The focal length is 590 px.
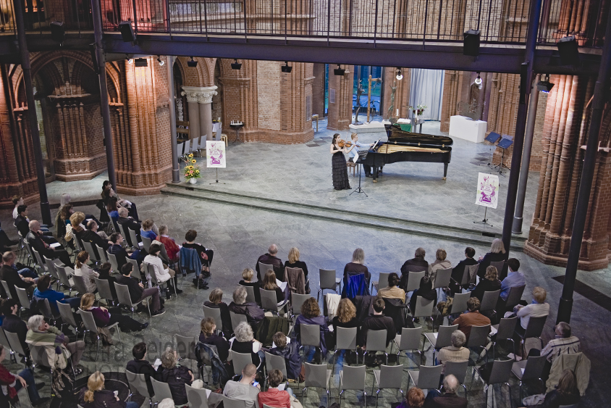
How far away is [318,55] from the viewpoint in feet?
37.6

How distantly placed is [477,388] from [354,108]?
841 inches

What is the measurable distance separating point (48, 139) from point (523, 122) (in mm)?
12930

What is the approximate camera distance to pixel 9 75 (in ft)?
45.3

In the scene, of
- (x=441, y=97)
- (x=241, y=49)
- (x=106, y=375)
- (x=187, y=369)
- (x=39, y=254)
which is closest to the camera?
(x=187, y=369)

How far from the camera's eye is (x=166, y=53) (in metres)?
13.0

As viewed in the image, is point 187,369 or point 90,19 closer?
point 187,369

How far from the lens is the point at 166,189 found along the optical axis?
16.1 meters

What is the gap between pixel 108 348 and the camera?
8883 mm

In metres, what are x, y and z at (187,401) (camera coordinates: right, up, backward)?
(-1.42, -2.39, -7.07)

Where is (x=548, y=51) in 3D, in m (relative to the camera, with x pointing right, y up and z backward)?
(4.14, 2.60, -9.98)

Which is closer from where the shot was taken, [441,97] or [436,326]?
[436,326]

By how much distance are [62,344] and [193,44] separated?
7185 mm

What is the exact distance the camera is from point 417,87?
25453 millimetres

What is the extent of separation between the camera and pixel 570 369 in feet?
23.4

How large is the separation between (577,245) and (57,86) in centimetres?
1351

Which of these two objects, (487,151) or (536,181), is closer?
(536,181)

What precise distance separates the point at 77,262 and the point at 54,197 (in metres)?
6.86

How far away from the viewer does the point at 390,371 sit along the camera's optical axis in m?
7.12

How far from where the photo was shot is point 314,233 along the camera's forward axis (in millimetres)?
13336

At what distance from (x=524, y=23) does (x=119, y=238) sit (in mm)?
13731

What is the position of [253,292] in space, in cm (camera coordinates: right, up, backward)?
(-81, -138, -917)

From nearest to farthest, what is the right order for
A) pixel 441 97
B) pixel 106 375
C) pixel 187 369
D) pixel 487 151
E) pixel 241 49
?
pixel 187 369 < pixel 106 375 < pixel 241 49 < pixel 487 151 < pixel 441 97
